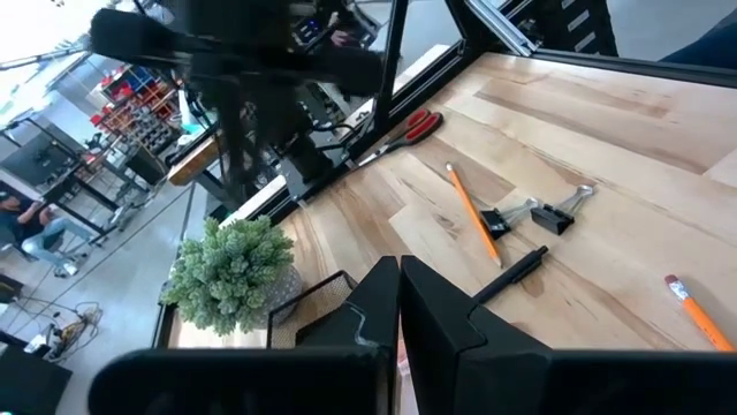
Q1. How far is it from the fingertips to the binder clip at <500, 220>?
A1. around 29.4 cm

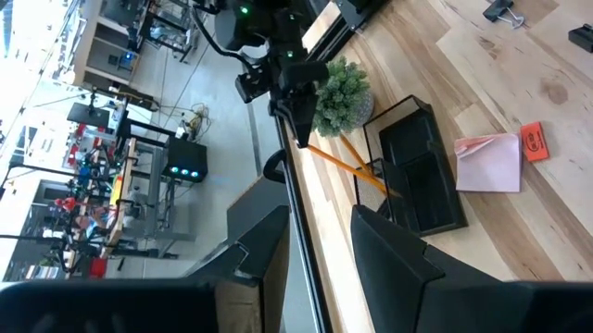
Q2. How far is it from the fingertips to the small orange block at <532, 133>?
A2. around 38.9 cm

